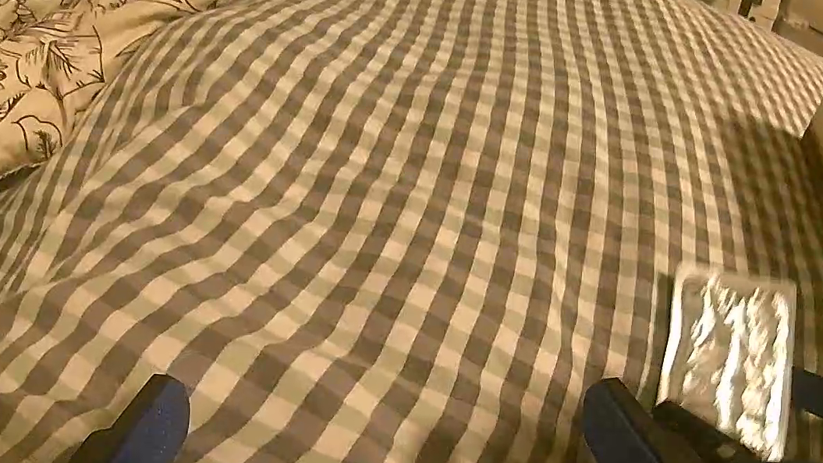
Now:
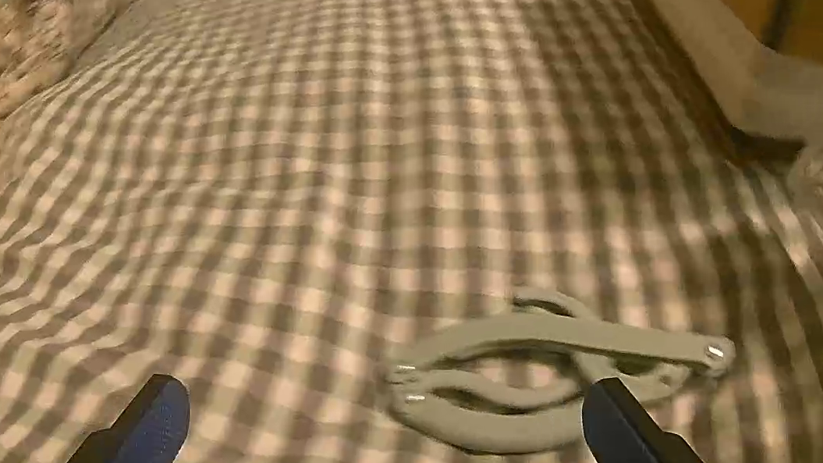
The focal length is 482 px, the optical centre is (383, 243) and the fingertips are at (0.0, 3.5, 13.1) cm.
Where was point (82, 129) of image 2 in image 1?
[283, 73]
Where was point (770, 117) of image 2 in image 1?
out of view
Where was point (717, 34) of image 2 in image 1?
out of view
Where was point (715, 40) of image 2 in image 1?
out of view
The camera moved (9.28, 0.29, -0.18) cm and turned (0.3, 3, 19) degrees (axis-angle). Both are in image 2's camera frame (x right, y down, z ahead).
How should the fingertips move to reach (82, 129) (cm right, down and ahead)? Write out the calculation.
Match in image 1: (283, 73)
Lens distortion: too large to triangulate
Depth: about 25.8 cm
Right of the camera: about -19.3 cm
Down from the camera: about -7.3 cm
Offset = (right, down, depth) - fingertips = (-19.3, -7.3, 25.8) - (0.0, 3.5, 13.1) = (-19.3, -10.8, 12.7) cm
Would closing now pinch that exact spot? no
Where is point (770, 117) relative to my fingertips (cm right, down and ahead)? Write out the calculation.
Match in image 1: out of view, so can't triangulate
Depth: about 16.4 cm
Right of the camera: about 18.0 cm
Down from the camera: about -5.9 cm
Offset = (right, down, depth) - fingertips = (18.0, -5.9, 16.4) - (0.0, 3.5, 13.1) = (18.0, -9.4, 3.3) cm
Would closing now pinch that exact spot? no
